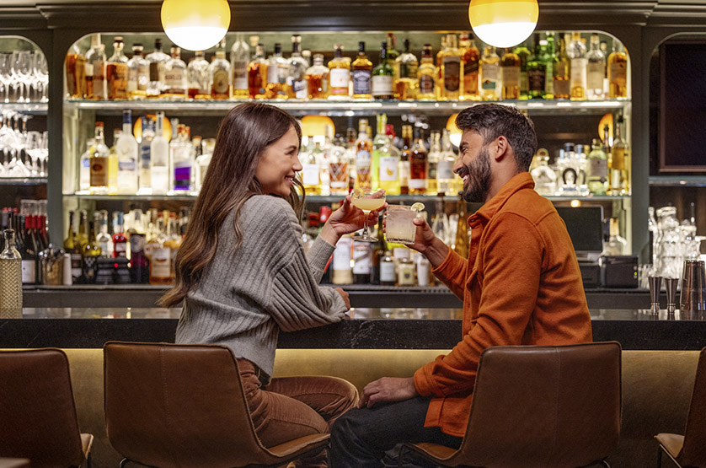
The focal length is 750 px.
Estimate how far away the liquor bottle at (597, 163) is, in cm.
371.7
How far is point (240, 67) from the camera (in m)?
3.752
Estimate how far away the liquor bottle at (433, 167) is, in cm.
390.0
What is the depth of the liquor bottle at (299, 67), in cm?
379.3
